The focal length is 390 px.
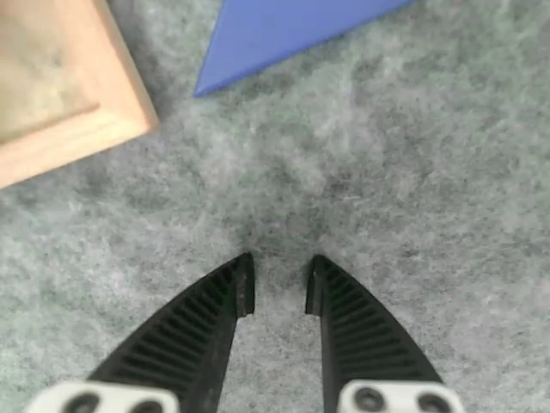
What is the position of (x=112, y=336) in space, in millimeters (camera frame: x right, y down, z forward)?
(-57, 43, 130)

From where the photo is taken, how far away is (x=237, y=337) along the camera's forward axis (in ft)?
0.43

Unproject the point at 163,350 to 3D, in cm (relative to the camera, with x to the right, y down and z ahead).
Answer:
(-2.6, 3.2, 8.6)

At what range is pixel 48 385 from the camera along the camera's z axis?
5.39 inches

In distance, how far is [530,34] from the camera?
0.329ft

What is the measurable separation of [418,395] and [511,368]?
0.282ft

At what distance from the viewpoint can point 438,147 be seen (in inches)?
4.33

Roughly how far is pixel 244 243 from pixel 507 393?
0.11m

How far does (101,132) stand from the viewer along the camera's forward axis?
0.10m

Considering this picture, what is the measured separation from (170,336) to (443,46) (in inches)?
3.91

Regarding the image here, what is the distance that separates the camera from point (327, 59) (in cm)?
10.2

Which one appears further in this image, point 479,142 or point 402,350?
point 479,142

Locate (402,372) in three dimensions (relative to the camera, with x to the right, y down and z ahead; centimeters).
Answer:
(2.5, 3.4, 8.1)

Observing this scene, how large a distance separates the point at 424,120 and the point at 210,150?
0.197ft

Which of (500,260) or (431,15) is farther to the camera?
(500,260)

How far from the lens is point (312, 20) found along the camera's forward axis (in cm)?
9.0

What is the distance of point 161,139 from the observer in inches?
4.28

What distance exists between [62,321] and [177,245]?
0.159 ft

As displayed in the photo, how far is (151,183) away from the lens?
0.11 m

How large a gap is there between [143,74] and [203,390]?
0.08m

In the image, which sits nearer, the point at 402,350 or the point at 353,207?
the point at 402,350
